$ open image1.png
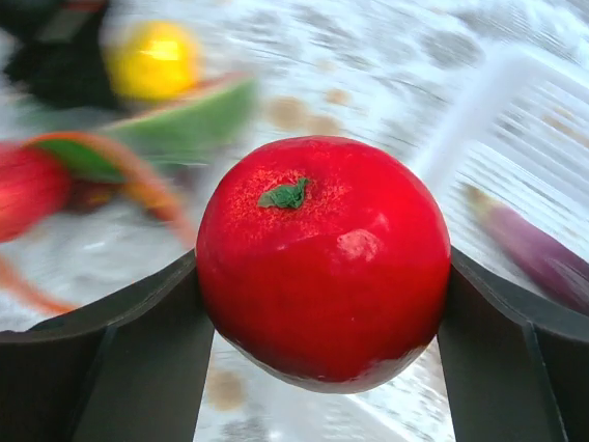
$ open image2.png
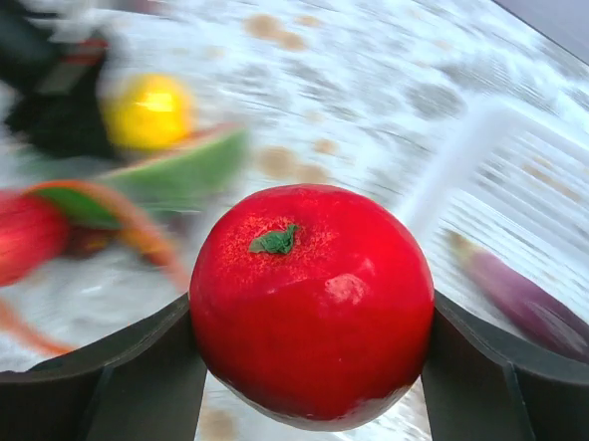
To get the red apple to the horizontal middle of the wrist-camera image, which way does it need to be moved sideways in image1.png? Right.
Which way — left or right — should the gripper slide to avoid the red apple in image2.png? Right.
